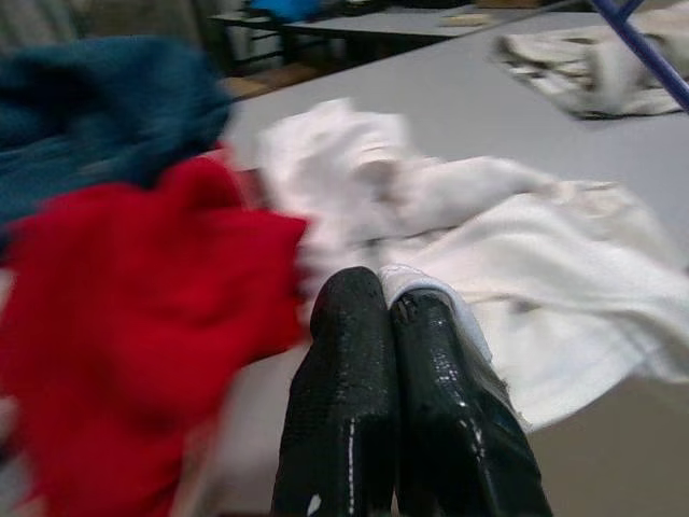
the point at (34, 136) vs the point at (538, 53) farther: the point at (538, 53)
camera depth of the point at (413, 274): 0.09 m
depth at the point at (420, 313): 0.07 m
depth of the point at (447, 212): 0.32 m
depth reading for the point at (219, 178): 0.27 m
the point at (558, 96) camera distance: 0.57 m
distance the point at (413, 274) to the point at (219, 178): 0.21 m
